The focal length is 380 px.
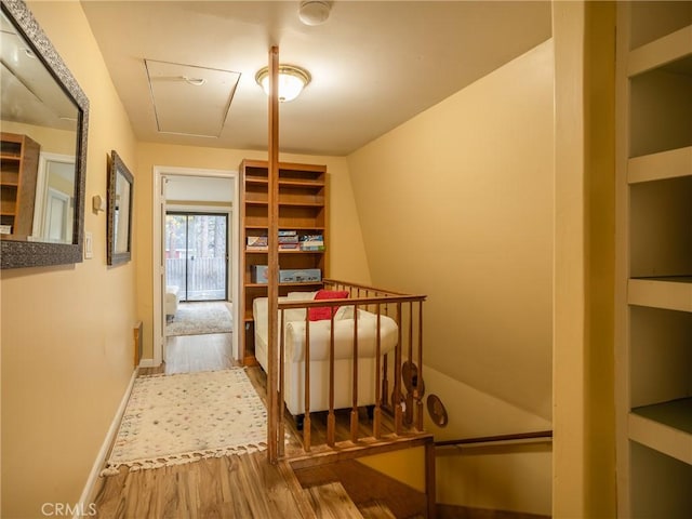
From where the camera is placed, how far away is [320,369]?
2686mm

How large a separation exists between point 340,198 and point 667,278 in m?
4.12

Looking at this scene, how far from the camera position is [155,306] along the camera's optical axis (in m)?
4.18

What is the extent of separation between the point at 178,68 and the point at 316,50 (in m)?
0.90

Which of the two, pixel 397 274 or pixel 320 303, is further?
pixel 397 274

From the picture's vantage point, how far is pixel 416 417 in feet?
9.09

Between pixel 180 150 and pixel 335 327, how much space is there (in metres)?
2.86

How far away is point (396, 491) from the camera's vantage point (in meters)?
2.61

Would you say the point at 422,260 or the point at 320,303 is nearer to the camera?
the point at 320,303

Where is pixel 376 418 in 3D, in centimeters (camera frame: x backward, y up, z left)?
(-259, -108, -21)

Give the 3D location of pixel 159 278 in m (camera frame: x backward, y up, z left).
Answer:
(-4.22, -0.21, 2.06)

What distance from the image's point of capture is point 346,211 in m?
4.77

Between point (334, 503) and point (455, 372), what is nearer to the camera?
point (334, 503)

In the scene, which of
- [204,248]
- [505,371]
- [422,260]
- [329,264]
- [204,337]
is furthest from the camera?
[204,248]

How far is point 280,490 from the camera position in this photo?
2.02 metres

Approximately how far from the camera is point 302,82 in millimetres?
2502

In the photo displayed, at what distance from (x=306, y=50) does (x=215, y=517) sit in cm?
247

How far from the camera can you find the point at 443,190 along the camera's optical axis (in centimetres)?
302

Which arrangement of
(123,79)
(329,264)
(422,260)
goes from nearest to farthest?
(123,79) < (422,260) < (329,264)

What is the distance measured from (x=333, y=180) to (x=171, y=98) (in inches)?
85.7

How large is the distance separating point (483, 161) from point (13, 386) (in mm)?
2568

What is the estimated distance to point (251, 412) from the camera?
9.77 feet

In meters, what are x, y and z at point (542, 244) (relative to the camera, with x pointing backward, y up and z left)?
(-2.34, 0.09, -1.20)
